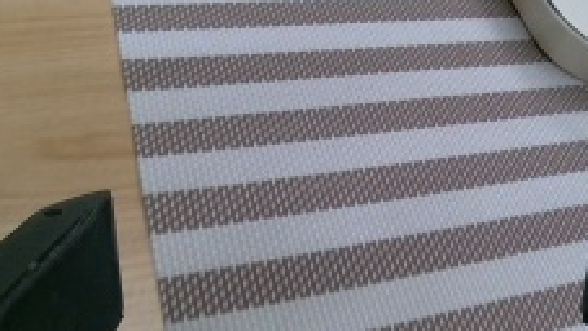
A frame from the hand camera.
The camera sees the surface at x=571, y=309 at a depth of 15.2 cm.
The surface at x=299, y=91 appears at a camera distance of 17.3 cm.
Between the surface at x=363, y=19 and the surface at x=208, y=91, the one that comes first in depth is the surface at x=208, y=91.
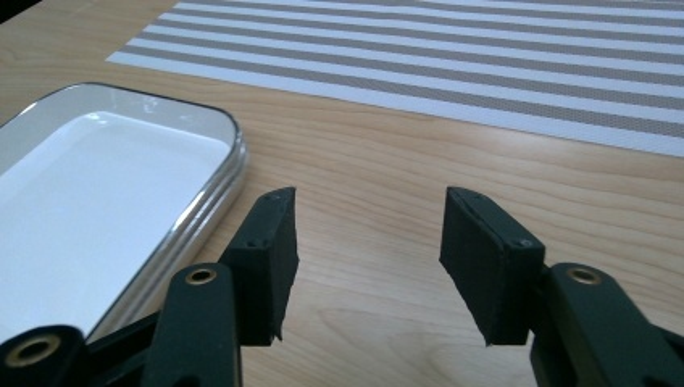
The camera sees the surface at x=349, y=105 at a depth of 22.8 cm.
The surface at x=646, y=63 appears at a camera distance of 21.8 cm.
Between the surface at x=591, y=84 and the surface at x=447, y=58, the one that comes first in depth is the surface at x=591, y=84.
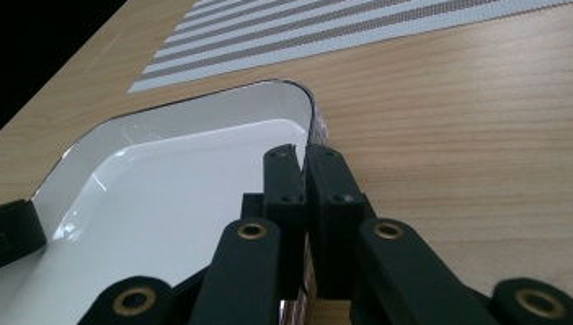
The camera sees the surface at x=377, y=324 at a depth of 6.8 cm.
The surface at x=105, y=134 appears at a camera distance of 20.5 cm.
Between the surface at x=10, y=151 and the surface at x=144, y=222, the one that comes first in depth is the surface at x=144, y=222.
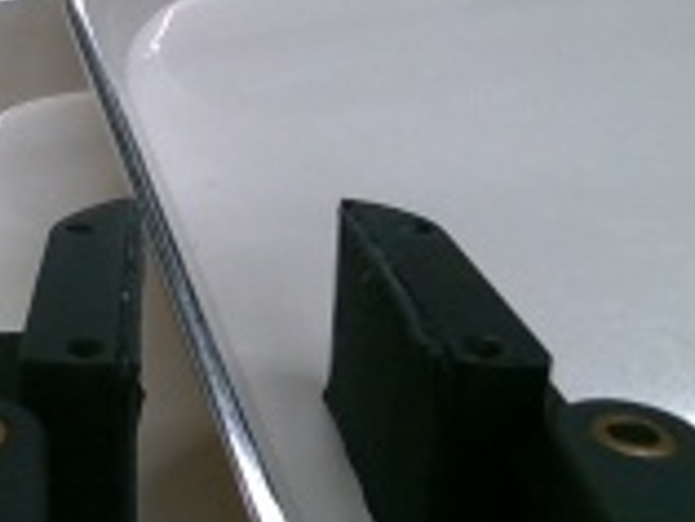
The camera sees the surface at x=166, y=214 at a depth of 10.4 cm.
The surface at x=104, y=378 appears at a camera distance of 7.1 cm.
Between the surface at x=657, y=117 and the surface at x=475, y=360, the one that comes first in depth is the surface at x=475, y=360.
